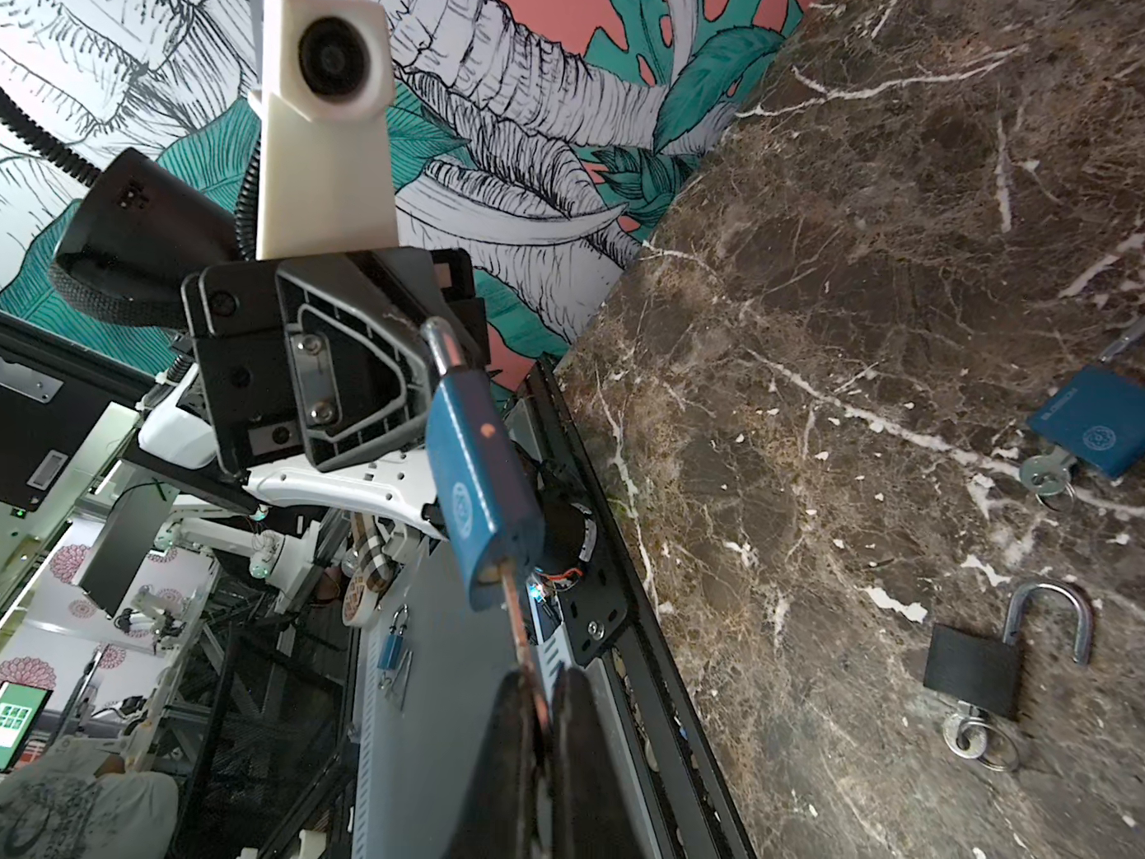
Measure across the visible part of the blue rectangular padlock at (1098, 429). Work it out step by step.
Physical size ≈ 3.7 cm
Endpoints: (1081, 458), (1128, 380)
Size in pixels = √((1128 - 1081)² + (458 - 380)²) = 91 px
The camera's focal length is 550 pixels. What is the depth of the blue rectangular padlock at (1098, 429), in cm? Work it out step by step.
Depth = focal length · physical size / size in pixels = 550 · 3.7 / 91 = 22.4 cm
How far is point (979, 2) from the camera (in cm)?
40.4
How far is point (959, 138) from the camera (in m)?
0.37
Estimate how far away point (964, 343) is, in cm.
31.3
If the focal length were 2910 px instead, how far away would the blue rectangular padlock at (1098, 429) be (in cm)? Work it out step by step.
Depth = focal length · physical size / size in pixels = 2910 · 3.7 / 91 = 118.3 cm
